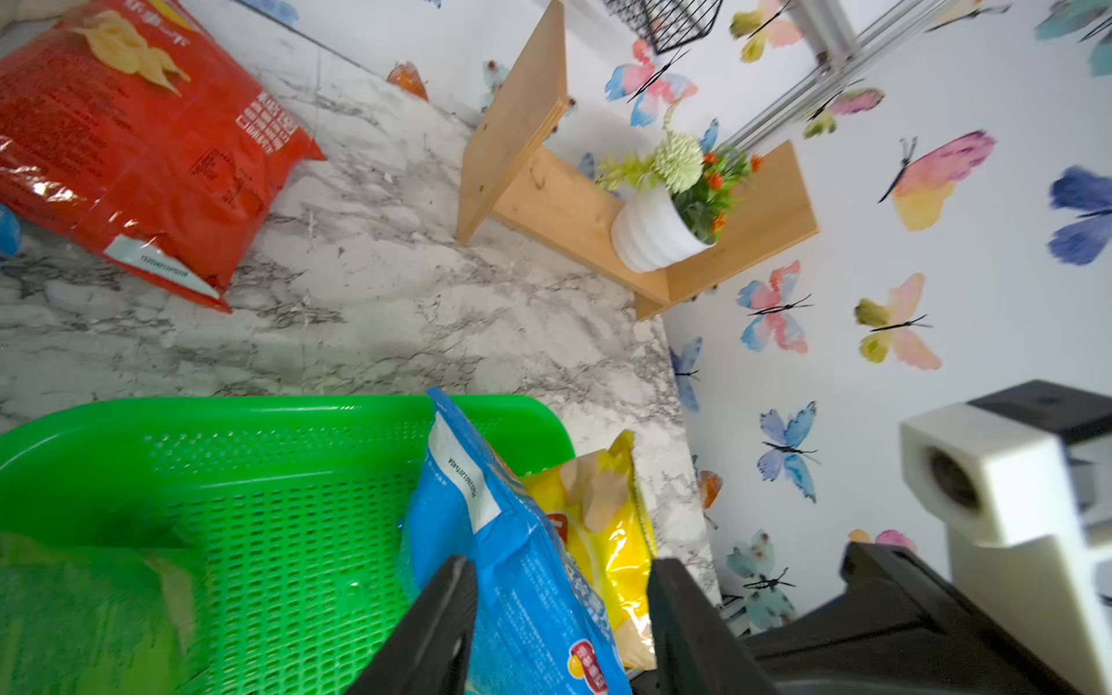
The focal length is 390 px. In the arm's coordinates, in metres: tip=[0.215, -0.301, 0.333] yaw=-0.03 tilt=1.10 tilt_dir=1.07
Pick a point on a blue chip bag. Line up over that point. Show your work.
Blue chip bag: at (542, 647)
Going straight down, the gripper lands at: (301, 561)
Gap right in the picture ≈ 0.049 m
Gap up in the picture ≈ -0.028 m
Picture right, in the arm's axes = (cos(yaw), sin(yaw)) = (cos(-0.03), sin(-0.03)) = (1.000, -0.030)
Picture up, in the arm's axes = (-sin(yaw), cos(yaw)) = (0.030, 1.000)
Move = gap right × picture right + gap up × picture up = 0.049 × (1.000, -0.030) + (-0.028) × (0.030, 1.000) = (0.048, -0.029) m
Target = tip + move = (0.215, -0.301) + (0.048, -0.029) = (0.263, -0.330) m
Distance to move = √(0.048² + (-0.029)²) = 0.056 m
Lined up before the move (within 0.02 m)? 0.056 ≥ 0.02, so no
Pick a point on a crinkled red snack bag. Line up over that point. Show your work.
Crinkled red snack bag: at (152, 150)
Going straight down, the gripper lands at: (301, 561)
Gap right in the picture ≈ -0.160 m
Gap up in the picture ≈ 0.237 m
Picture right, in the arm's axes = (cos(yaw), sin(yaw)) = (cos(-0.03), sin(-0.03)) = (1.000, -0.030)
Picture up, in the arm's axes = (-sin(yaw), cos(yaw)) = (0.030, 1.000)
Move = gap right × picture right + gap up × picture up = -0.160 × (1.000, -0.030) + 0.237 × (0.030, 1.000) = (-0.153, 0.242) m
Target = tip + move = (0.215, -0.301) + (-0.153, 0.242) = (0.062, -0.059) m
Distance to move = √((-0.153)² + 0.242²) = 0.286 m
Lined up before the move (within 0.02 m)? 0.286 ≥ 0.02, so no
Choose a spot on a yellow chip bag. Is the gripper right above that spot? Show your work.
Yellow chip bag: at (588, 498)
Going straight down, the gripper lands at: (301, 561)
Gap right in the picture ≈ 0.150 m
Gap up in the picture ≈ 0.041 m
Picture right, in the arm's axes = (cos(yaw), sin(yaw)) = (cos(-0.03), sin(-0.03)) = (1.000, -0.030)
Picture up, in the arm's axes = (-sin(yaw), cos(yaw)) = (0.030, 1.000)
Move = gap right × picture right + gap up × picture up = 0.150 × (1.000, -0.030) + 0.041 × (0.030, 1.000) = (0.151, 0.037) m
Target = tip + move = (0.215, -0.301) + (0.151, 0.037) = (0.366, -0.264) m
Distance to move = √(0.151² + 0.037²) = 0.155 m
Lined up (within 0.02 m)? 0.155 ≥ 0.02, so no
